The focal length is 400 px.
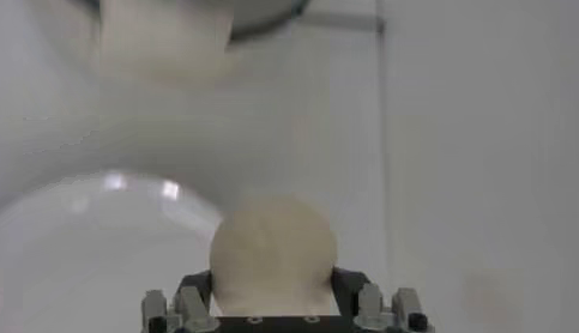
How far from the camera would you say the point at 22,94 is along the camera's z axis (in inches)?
14.76

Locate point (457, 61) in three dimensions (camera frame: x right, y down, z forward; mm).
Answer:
(198, -124, 493)

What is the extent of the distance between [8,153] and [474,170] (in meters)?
0.491

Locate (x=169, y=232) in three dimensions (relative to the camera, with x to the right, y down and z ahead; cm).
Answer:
(-13.0, 7.2, 41.6)

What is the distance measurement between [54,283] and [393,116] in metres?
0.468

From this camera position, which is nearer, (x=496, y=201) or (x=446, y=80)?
(x=496, y=201)

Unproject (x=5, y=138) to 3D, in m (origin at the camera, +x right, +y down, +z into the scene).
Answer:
(-0.277, -0.028, 0.363)

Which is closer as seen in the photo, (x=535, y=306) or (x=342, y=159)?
(x=535, y=306)

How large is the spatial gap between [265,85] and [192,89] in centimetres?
9.5

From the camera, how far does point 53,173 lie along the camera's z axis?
378 mm

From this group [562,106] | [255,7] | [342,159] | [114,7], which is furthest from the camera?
[342,159]

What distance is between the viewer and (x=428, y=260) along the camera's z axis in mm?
507

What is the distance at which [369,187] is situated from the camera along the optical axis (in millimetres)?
559

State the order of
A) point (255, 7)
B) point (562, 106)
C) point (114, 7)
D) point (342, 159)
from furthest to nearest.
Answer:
1. point (342, 159)
2. point (562, 106)
3. point (255, 7)
4. point (114, 7)

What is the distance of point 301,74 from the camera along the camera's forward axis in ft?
1.741

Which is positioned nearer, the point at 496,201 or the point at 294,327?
the point at 294,327

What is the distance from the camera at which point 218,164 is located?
0.462m

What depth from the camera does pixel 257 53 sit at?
0.504 meters

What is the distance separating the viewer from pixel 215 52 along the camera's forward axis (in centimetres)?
27.0

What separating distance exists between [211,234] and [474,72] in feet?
1.142

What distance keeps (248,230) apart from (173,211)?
0.702 feet

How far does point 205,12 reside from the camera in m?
0.263

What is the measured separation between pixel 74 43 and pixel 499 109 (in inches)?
17.95
